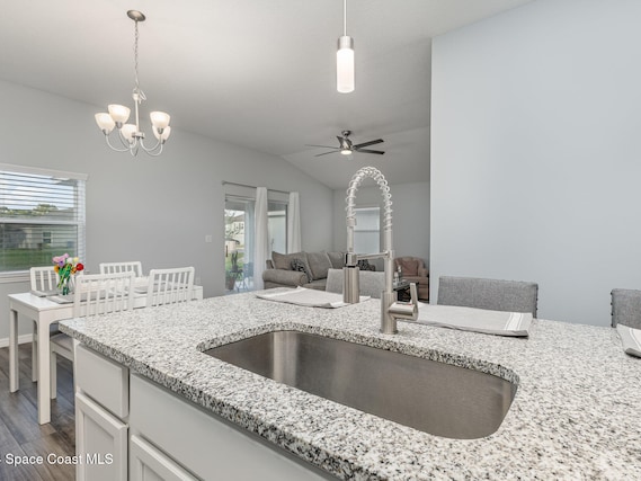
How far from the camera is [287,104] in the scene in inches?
164

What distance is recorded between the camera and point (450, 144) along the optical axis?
2746mm

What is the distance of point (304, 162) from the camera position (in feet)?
23.1

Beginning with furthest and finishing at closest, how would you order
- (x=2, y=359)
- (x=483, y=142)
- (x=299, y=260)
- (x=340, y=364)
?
(x=299, y=260) > (x=2, y=359) > (x=483, y=142) > (x=340, y=364)

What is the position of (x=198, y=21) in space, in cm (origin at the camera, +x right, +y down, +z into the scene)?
(-91, -163, 254)

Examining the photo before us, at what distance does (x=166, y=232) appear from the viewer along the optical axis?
4894 mm

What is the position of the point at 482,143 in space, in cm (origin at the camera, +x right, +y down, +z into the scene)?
(124, -74, 260)

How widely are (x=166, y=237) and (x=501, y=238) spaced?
4274mm

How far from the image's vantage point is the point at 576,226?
7.39ft

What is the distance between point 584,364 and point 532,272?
1829 mm

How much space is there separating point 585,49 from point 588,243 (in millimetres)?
1268

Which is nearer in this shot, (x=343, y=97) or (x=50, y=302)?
(x=50, y=302)

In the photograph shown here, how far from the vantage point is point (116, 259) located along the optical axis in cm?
436

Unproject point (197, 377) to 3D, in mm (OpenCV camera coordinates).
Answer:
(-259, 289, 717)

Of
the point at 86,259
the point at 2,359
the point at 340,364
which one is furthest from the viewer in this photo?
the point at 86,259

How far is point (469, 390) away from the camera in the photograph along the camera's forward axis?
0.85 m

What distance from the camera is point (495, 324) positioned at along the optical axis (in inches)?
43.6

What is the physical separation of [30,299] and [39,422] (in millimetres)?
888

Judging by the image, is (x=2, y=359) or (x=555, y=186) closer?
(x=555, y=186)

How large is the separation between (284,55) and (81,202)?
297cm

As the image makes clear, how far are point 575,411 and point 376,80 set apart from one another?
3576mm

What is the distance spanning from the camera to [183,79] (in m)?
3.45
